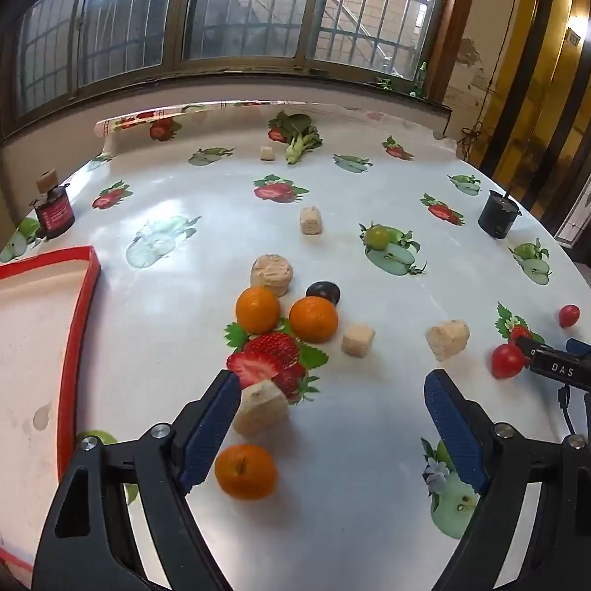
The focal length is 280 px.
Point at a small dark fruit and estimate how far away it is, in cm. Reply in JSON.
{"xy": [327, 290], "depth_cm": 23.9}
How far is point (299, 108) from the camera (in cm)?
48.6
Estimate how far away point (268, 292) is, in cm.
21.2
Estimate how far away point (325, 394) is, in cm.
19.3
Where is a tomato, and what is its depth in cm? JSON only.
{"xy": [506, 360], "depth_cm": 22.0}
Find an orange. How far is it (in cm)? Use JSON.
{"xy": [246, 473], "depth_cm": 12.0}
